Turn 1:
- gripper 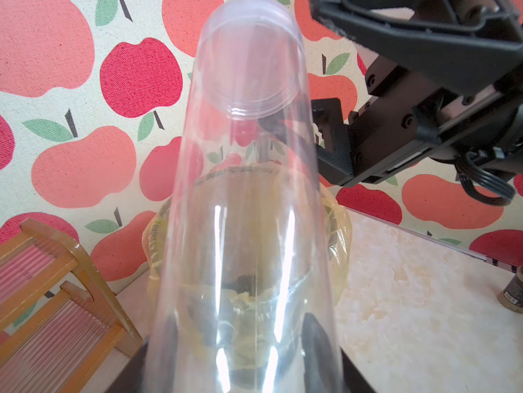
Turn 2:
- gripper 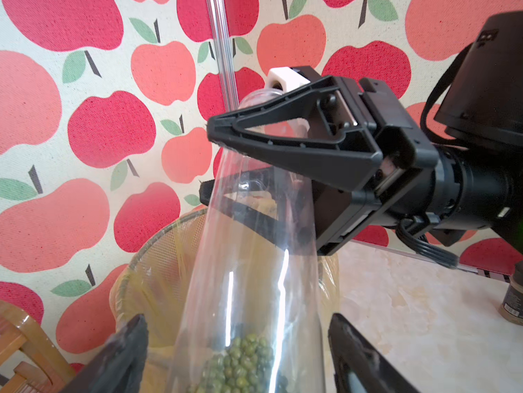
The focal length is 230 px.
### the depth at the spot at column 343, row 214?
about 13.6 cm

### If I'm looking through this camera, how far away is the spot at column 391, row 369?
about 7.1 cm

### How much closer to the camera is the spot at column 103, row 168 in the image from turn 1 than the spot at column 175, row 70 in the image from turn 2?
12.9 cm

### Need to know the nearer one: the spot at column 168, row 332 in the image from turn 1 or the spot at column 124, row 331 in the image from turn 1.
the spot at column 168, row 332 in the image from turn 1

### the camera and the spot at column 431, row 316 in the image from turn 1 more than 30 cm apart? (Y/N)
Y

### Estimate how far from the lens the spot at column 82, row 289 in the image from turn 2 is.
about 43.7 cm

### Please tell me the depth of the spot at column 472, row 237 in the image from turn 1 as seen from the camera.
about 63.5 cm

